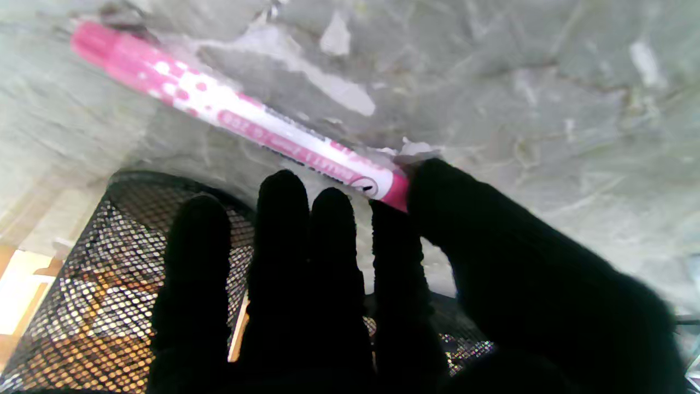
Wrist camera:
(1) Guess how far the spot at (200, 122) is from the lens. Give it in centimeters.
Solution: ~9.8 centimeters.
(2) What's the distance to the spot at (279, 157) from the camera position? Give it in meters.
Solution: ~0.109 meters.
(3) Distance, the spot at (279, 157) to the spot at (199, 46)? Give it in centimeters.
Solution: ~4.4 centimeters.
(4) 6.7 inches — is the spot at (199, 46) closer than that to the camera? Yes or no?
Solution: Yes.
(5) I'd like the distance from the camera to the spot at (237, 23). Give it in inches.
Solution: ~2.7 inches.
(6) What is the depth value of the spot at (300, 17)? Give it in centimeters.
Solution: ~6.5 centimeters.
